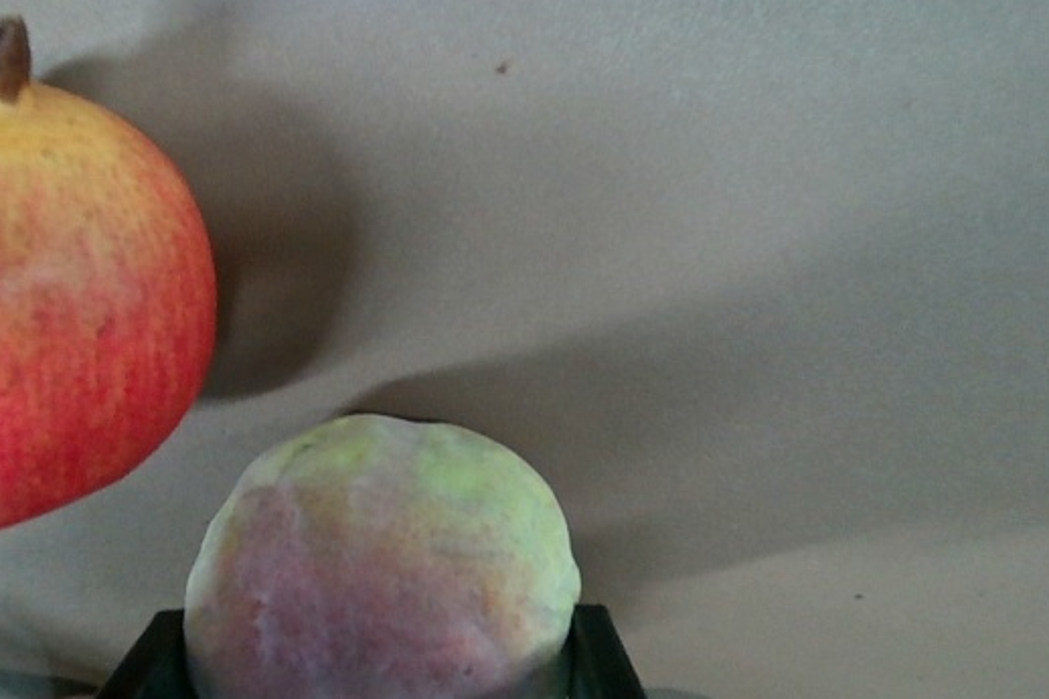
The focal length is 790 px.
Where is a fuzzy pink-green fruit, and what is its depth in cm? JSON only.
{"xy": [381, 620], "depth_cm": 12.8}
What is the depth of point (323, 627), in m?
0.129
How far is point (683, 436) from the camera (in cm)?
16.7
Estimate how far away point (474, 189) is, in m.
0.155
